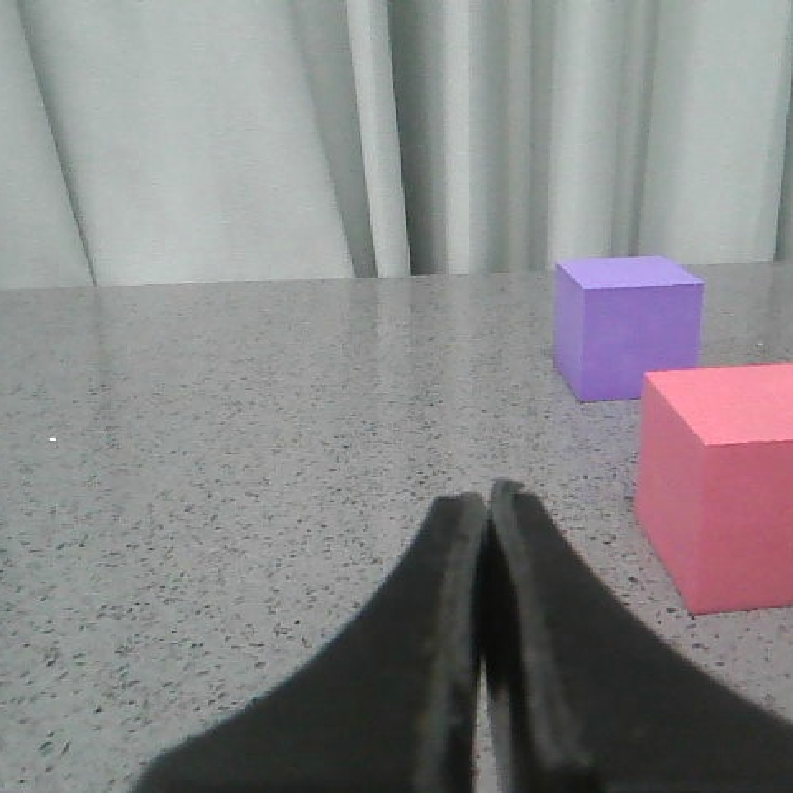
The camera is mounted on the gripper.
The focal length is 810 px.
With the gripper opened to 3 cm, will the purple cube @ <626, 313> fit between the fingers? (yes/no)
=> no
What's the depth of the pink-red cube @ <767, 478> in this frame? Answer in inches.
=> 9.4 in
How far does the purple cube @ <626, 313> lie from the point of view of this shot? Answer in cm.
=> 39.4 cm
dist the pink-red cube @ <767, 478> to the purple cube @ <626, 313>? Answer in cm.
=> 16.7 cm
